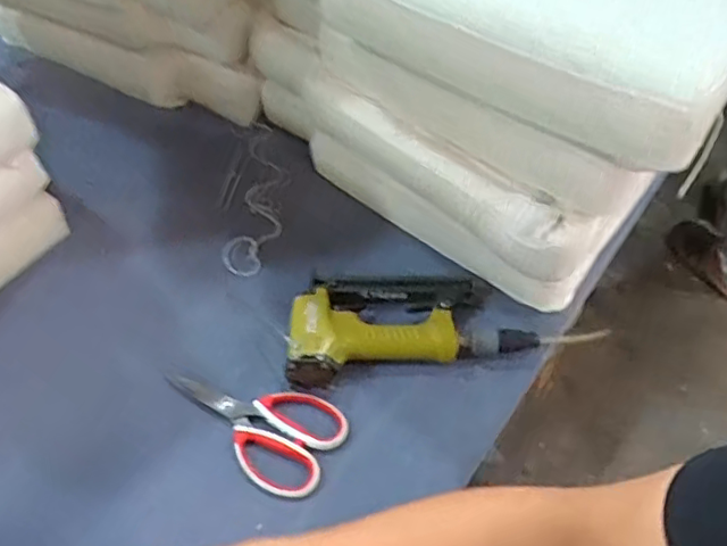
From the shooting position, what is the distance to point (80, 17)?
0.928 meters

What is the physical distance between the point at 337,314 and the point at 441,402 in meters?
0.136

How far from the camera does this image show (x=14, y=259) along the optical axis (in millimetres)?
760

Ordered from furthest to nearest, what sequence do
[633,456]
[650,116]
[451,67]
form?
[633,456] → [451,67] → [650,116]

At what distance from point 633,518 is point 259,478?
13.95 inches

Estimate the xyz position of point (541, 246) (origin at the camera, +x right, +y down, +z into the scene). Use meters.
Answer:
(0.158, -0.024, 0.591)

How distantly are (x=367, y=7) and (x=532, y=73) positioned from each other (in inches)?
7.17

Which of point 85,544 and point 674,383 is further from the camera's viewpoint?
point 674,383

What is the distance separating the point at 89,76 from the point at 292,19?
0.414 m

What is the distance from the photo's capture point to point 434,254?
0.771 metres

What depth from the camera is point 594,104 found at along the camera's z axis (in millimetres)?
484

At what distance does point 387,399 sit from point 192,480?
19.5 centimetres

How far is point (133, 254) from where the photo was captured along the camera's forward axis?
81.0 cm

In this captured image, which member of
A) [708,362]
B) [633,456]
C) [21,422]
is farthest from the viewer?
[708,362]

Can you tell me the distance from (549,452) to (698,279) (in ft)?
2.025

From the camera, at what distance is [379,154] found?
703 millimetres

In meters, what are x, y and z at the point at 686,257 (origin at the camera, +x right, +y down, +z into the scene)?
(0.807, -0.038, 1.657)

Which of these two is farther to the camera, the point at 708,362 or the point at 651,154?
the point at 708,362

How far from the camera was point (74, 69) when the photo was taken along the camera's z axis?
3.345 feet

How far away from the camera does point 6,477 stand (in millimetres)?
600

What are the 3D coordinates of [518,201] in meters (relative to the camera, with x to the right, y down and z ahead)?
(0.141, -0.065, 0.603)

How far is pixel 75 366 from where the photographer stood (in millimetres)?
688
